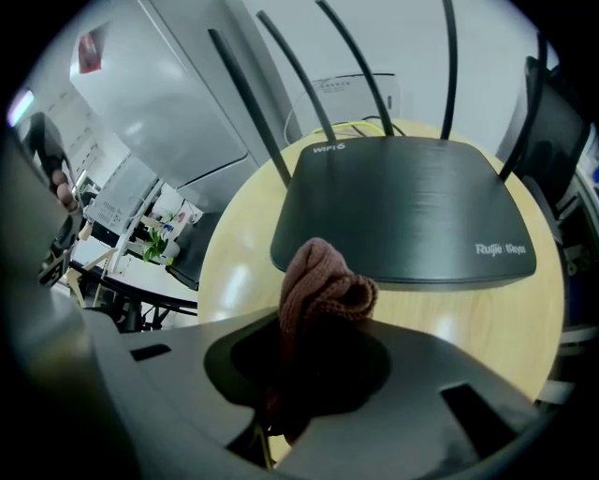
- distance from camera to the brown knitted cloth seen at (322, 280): 8.3 cm
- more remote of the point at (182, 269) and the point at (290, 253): the point at (182, 269)
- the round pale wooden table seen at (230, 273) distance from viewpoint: 16.9 cm
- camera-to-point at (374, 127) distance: 20.4 cm
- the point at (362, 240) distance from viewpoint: 9.3 cm
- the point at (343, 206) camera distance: 11.0 cm
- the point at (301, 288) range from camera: 8.3 cm
